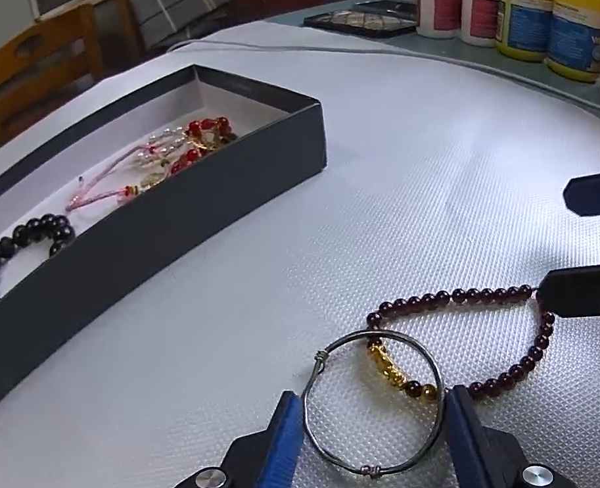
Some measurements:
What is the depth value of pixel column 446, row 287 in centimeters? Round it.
The depth is 15cm.
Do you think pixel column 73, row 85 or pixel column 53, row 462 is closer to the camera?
It's pixel column 53, row 462.
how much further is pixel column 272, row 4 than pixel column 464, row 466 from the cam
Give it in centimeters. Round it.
Roughly 97cm.
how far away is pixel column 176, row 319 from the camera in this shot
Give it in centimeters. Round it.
About 16cm from the camera.
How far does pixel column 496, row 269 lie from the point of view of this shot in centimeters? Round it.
I'd say 16cm.
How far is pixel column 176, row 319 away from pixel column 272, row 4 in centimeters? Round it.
Straight line: 115cm.
